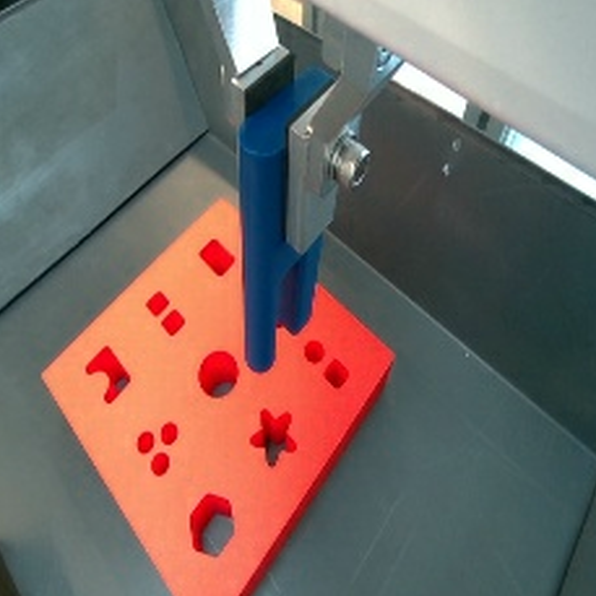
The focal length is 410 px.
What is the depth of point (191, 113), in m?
0.57
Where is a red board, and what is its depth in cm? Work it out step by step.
Pixel: (160, 394)
Edge pixels: (110, 305), (305, 500)
Span in the image = sqrt((305 - 110)^2 + (500 - 305)^2) = 276 px
True span ≈ 23.0 cm
Distance = focal length * true span / span in the image = 410 * 23.0 / 276 = 34.2 cm
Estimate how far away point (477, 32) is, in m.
0.06
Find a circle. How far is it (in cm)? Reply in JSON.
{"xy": [219, 373], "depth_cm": 39.5}
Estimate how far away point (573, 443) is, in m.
0.37
